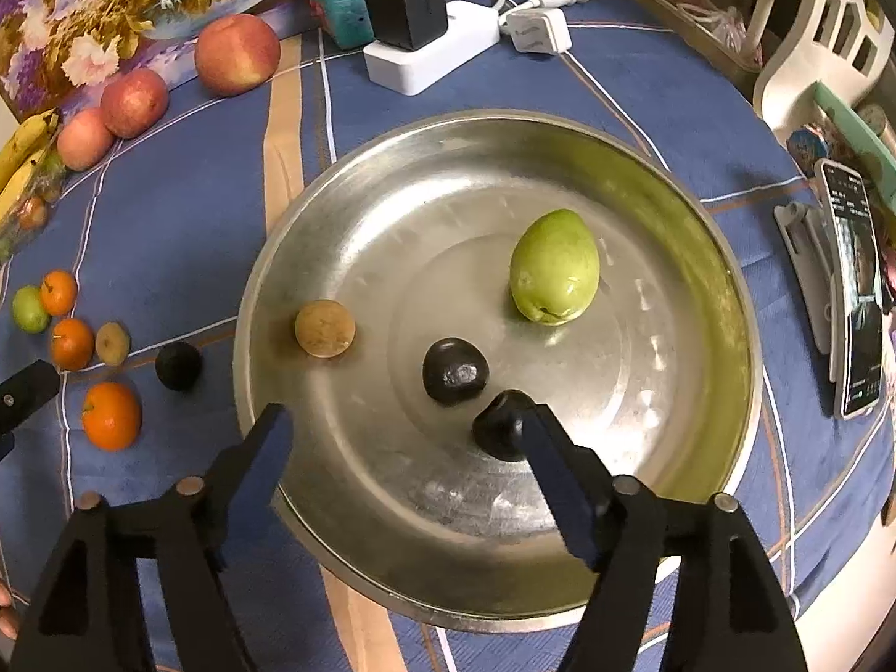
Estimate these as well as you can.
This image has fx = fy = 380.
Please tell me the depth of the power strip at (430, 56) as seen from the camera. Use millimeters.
about 221 millimeters
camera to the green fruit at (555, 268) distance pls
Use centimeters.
about 14 centimeters
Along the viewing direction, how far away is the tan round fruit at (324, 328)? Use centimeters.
about 16 centimeters
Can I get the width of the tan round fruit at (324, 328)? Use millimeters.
about 27 millimeters
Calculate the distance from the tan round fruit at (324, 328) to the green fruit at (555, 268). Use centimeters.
about 10 centimeters
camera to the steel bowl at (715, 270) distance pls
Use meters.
about 0.14 meters
